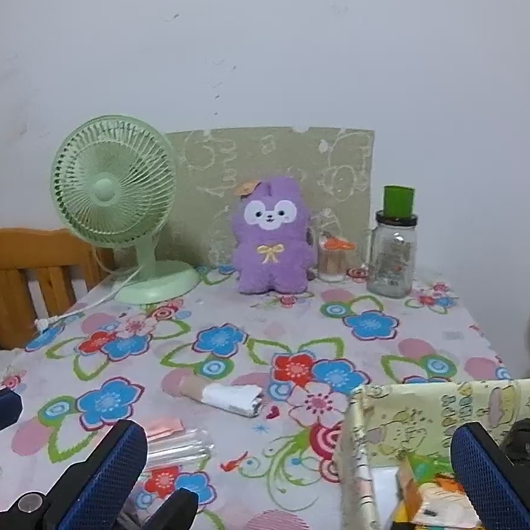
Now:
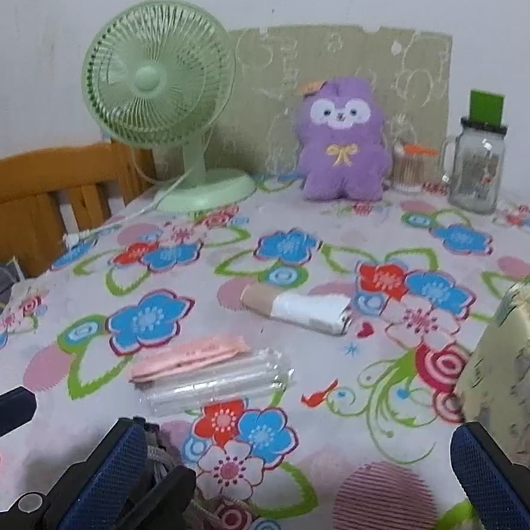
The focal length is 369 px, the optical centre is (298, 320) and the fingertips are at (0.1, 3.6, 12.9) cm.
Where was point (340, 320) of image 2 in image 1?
[251, 406]
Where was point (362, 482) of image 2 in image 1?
[260, 524]
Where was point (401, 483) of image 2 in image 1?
[289, 524]
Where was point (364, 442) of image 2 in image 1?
[263, 496]
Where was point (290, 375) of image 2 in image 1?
[212, 448]
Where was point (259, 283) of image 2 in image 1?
[194, 375]
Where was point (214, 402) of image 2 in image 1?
[158, 467]
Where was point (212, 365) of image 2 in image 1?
[156, 440]
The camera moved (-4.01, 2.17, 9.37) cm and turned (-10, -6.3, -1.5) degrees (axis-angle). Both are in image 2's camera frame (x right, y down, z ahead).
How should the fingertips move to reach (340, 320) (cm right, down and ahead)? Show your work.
Same point in image 1: (251, 406)
Lens distortion: small
Without the rotation = (251, 406) rotated by (10, 6.3, 1.5) degrees = (291, 339)
Disparity in x = 291 − 340 = -49 px
Pixels from centre = 291 − 298 = -7 px
Depth = (focal length × move right − pixels from centre × move ahead) ÷ disparity = (369 × (-4.01) − (-7) × 9.37) ÷ (-49) = (-1479.69 − (-65.59)) ÷ (-49) = -1414.1 ÷ (-49) = 28.9 cm
Right of the camera = (x − centre x) × depth ÷ focal length = (340 − 298) × 28.9 ÷ 369 = 3.3 cm
Down from the camera = (y − centre y) × depth ÷ focal length = (320 − 320) × 28.9 ÷ 369 = 0.0 cm
From the fingertips = (right, down, depth) − fingertips = (3.3, 0.0, 28.9) − (0.1, 3.6, 12.9) = (3.2, -3.6, 16.0) cm
Between the fingers? no
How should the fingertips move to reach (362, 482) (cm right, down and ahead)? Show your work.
Same point in image 1: (260, 524)
Lens distortion: too large to triangulate
Depth by eye ≈ 19.4 cm
Right of the camera ≈ 3.7 cm
Down from the camera ≈ 9.3 cm
From the fingertips = (right, down, depth) − fingertips = (3.7, 9.3, 19.4) − (0.1, 3.6, 12.9) = (3.6, 5.7, 6.5) cm
Between the fingers? no
